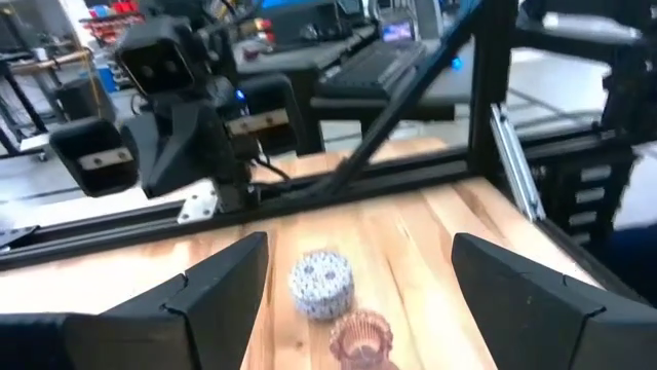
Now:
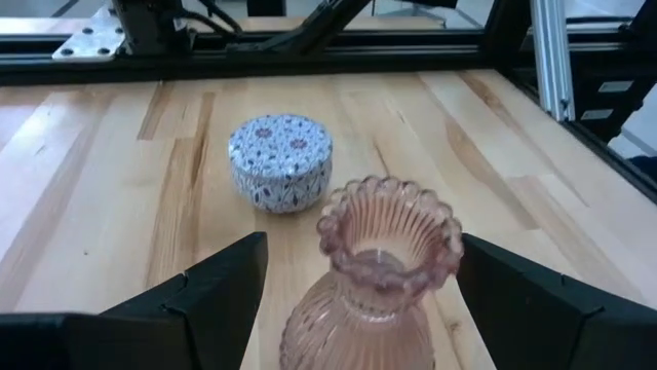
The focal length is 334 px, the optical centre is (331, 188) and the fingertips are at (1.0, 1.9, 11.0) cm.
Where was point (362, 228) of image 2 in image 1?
[352, 336]
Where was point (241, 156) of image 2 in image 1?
[296, 288]
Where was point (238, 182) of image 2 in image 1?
[296, 303]
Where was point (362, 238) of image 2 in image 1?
[353, 342]
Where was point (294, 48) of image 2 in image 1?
[327, 191]
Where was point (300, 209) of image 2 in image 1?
[335, 316]
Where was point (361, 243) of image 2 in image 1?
[353, 344]
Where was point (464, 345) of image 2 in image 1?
out of view
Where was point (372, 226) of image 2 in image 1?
[357, 334]
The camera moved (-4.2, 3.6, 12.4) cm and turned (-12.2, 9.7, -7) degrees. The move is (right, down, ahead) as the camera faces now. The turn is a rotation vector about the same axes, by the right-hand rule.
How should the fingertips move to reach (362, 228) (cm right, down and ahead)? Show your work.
Same point in image 1: (352, 336)
Lens distortion: small
Corrected for the turn = (352, 336) rotated by (12.2, -9.7, 7) degrees = (283, 256)
Disparity in x = 283 − 362 = -79 px
Pixels from centre = 283 − 331 = -48 px
Depth = (focal length × move right − pixels from centre × move ahead) / disparity = (334 × (-4.2) − (-48) × 12.4) / (-79) = (-1402.8 − (-595.2)) / (-79) = -807.6 / (-79) = 10.2 cm
Right of the camera = (x − centre x) × depth / focal length = (362 − 331) × 10.2 / 334 = 0.9 cm
Down from the camera = (y − centre y) × depth / focal length = (228 − 188) × 10.2 / 334 = 1.2 cm
Offset = (right, down, depth) − fingertips = (0.9, 1.2, 10.2) − (1.0, 1.9, 11.0) = (-0.1, -0.7, -0.8) cm
Would closing now pinch that exact spot? yes
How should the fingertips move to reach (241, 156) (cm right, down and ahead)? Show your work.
Same point in image 1: (296, 288)
Lens distortion: small
Corrected for the turn = (296, 288) rotated by (12.2, -9.7, 7) degrees = (232, 208)
Disparity in y = 208 − 156 = 52 px
Pixels from centre = 208 − 188 = 20 px
Depth = (focal length × move down − pixels from centre × move ahead) / disparity = (334 × 3.6 − 20 × 12.4) / 52 = (1202.4 − 248) / 52 = 954.4 / 52 = 18.4 cm
Right of the camera = (x − centre x) × depth / focal length = (241 − 331) × 18.4 / 334 = -5.0 cm
Down from the camera = (y − centre y) × depth / focal length = (156 − 188) × 18.4 / 334 = -1.8 cm
Offset = (right, down, depth) − fingertips = (-5.0, -1.8, 18.4) − (1.0, 1.9, 11.0) = (-6.0, -3.7, 7.4) cm
Would closing now pinch that exact spot? no
